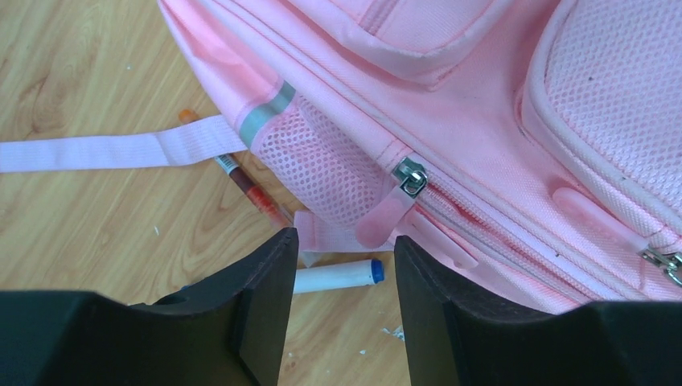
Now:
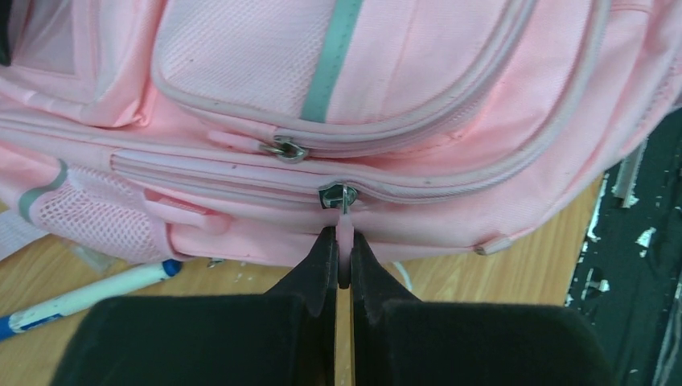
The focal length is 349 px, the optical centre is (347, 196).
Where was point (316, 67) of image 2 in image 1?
out of view
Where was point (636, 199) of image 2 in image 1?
out of view
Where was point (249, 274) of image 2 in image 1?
hidden
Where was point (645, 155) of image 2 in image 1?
out of view
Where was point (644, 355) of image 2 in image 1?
out of view
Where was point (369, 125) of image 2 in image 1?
out of view
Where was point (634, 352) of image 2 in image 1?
out of view
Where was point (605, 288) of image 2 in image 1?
out of view
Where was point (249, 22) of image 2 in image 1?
out of view
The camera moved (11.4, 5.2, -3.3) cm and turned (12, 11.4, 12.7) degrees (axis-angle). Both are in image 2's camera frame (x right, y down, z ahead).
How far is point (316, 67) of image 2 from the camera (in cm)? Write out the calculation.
Match in image 1: out of view, so can't triangulate
Depth by eye ≈ 12.8 cm
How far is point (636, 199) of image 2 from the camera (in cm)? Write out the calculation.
Match in image 1: out of view, so can't triangulate
Depth by eye ≈ 23.7 cm
